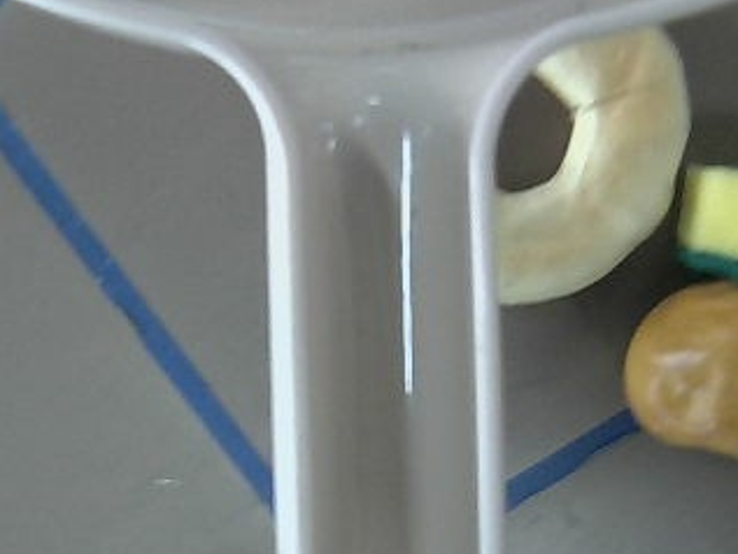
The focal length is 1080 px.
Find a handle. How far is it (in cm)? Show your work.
Location: (380, 166)
Edges: (279, 518), (502, 512)
Size in pixels = √((502 − 279)² + (518 − 512)²) = 223 px
True size ≈ 3.0 cm
Depth = focal length × true size / size in pixels = 1080 × 3.0 / 223 = 14.5 cm
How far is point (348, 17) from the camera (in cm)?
16.7
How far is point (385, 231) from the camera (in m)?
0.15
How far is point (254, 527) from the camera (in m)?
0.37
